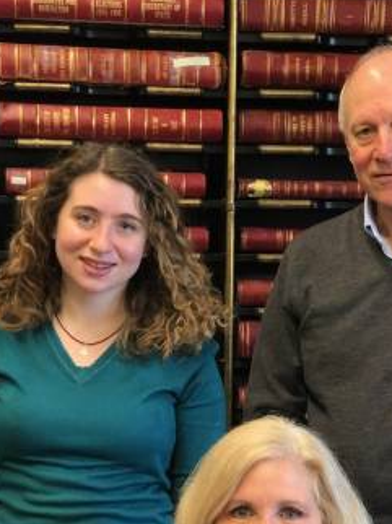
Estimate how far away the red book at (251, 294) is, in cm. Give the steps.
Edge pixels: (236, 290), (271, 290)
Real size ≈ 12.9 cm
Apparent size = 271 - 236 = 35 px
Focal length ≈ 1240 px
Distance from the camera = focal length × real size / apparent size = 1240 × 12.9 / 35 = 457.0 cm
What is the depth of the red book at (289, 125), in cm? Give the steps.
Edge pixels: (238, 127), (339, 129)
Real size ≈ 36.4 cm
Apparent size = √((339 - 238)² + (129 - 127)²) = 101 px
Distance from the camera = focal length × real size / apparent size = 1240 × 36.4 / 101 = 446.9 cm
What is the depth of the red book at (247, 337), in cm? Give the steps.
Edge pixels: (249, 320), (243, 358)
Real size ≈ 14.1 cm
Apparent size = √((249 - 243)² + (358 - 320)²) = 38 px
Distance from the camera = focal length × real size / apparent size = 1240 × 14.1 / 38 = 460.1 cm
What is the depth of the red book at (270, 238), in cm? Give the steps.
Edge pixels: (241, 230), (300, 232)
Real size ≈ 21.9 cm
Apparent size = √((300 - 241)² + (232 - 230)²) = 59 px
Distance from the camera = focal length × real size / apparent size = 1240 × 21.9 / 59 = 460.3 cm
